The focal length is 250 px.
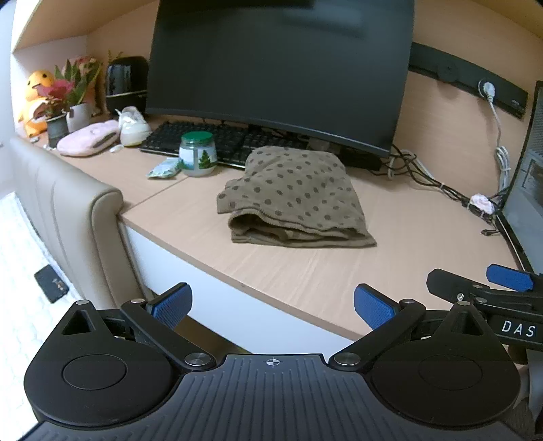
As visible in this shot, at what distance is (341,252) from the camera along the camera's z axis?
35.5 centimetres

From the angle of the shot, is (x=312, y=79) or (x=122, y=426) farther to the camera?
(x=312, y=79)

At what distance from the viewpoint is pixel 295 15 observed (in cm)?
39.6

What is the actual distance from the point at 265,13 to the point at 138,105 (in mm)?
625

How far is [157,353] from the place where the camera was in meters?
0.06

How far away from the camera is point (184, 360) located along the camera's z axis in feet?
0.20

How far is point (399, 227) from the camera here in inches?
16.58

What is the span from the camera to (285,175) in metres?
0.38

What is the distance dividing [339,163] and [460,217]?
0.33 metres

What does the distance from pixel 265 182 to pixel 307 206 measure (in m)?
0.07

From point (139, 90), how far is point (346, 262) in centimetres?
96.3

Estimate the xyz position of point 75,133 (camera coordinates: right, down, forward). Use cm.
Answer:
(-63.0, -31.1, 60.1)

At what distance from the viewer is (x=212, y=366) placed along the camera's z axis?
0.06 meters

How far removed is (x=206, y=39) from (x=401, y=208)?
60.6cm

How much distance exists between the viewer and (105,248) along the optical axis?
37.7 centimetres

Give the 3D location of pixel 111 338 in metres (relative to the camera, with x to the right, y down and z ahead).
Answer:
(-0.050, 0.034, 0.063)

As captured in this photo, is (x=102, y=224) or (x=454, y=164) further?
(x=454, y=164)

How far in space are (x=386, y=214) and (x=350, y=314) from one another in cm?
25.9

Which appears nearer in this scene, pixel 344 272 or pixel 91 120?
pixel 344 272

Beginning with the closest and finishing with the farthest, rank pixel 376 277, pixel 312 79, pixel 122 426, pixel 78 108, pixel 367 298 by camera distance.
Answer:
pixel 122 426 < pixel 367 298 < pixel 376 277 < pixel 312 79 < pixel 78 108

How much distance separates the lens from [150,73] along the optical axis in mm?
596

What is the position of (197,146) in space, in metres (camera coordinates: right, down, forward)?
(-0.145, -0.164, 0.470)

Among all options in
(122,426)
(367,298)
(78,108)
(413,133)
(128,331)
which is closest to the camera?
(122,426)
